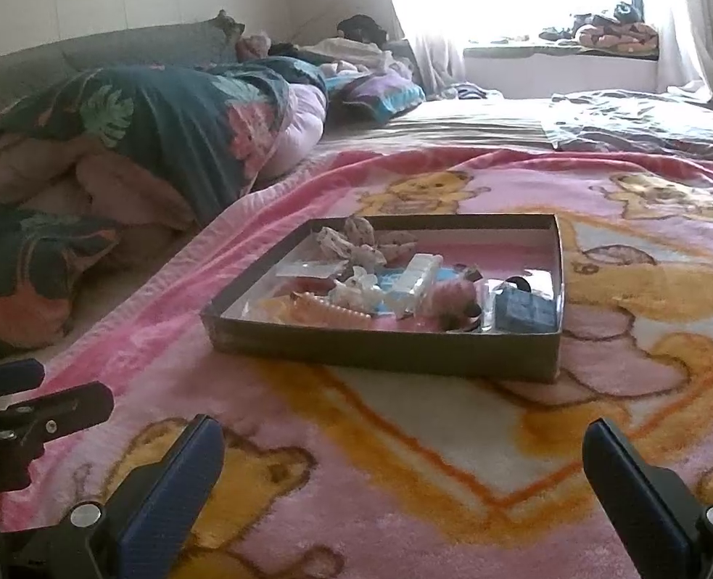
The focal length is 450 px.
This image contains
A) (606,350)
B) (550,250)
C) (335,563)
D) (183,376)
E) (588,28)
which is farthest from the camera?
(588,28)

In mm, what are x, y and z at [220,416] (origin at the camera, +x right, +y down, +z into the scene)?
(-101, 92, 308)

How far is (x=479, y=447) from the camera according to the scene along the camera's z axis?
0.794 ft

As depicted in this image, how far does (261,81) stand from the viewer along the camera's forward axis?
2.526ft

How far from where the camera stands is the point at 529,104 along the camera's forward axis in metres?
1.457

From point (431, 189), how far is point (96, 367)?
53.1 cm

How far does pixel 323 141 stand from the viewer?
1259 millimetres

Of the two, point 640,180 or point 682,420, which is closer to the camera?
point 682,420

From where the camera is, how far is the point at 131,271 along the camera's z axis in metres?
0.660

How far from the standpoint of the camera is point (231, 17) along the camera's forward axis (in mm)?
1977

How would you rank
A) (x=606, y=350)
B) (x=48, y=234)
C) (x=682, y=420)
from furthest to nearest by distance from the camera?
(x=48, y=234), (x=606, y=350), (x=682, y=420)

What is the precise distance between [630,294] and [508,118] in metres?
1.018

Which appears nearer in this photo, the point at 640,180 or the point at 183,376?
the point at 183,376

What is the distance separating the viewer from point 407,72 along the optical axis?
232.8 cm

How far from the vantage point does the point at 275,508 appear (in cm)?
22.4

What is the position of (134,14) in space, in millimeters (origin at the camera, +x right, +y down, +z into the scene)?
(-1052, -1248, 1572)

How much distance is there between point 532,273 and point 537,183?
0.989ft

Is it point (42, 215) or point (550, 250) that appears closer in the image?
point (550, 250)

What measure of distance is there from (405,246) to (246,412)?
0.247m

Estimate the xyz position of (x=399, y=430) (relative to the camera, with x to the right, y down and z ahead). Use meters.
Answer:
(0.026, 0.088, 0.268)

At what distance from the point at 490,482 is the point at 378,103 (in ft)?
4.408

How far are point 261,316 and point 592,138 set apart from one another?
2.526 feet

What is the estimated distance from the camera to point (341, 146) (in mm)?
1140
